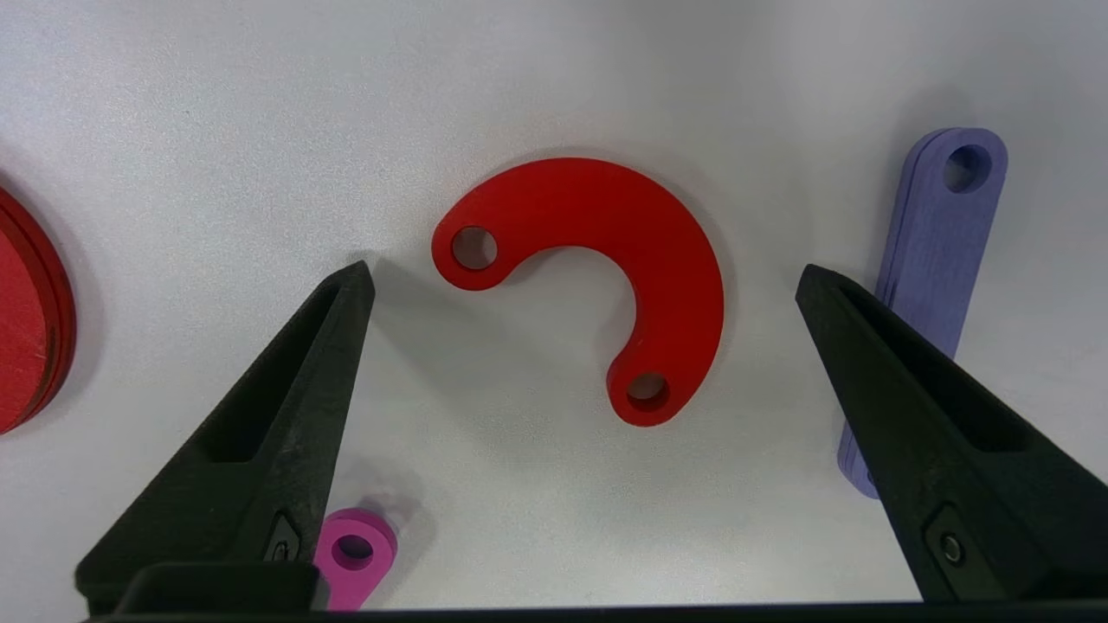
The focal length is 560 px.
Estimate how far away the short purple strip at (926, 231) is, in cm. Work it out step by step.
Physical span ≈ 2.0 cm
Opposite edges: (891, 221), (984, 247)
Span in the image = √((984 − 891)² + (247 − 221)²) = 97 px
Distance from the camera = focal length × physical span / span in the image = 560 × 2.0 / 97 = 11.5 cm
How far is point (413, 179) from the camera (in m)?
0.121
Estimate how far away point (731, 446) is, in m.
0.141
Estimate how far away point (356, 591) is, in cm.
13.6
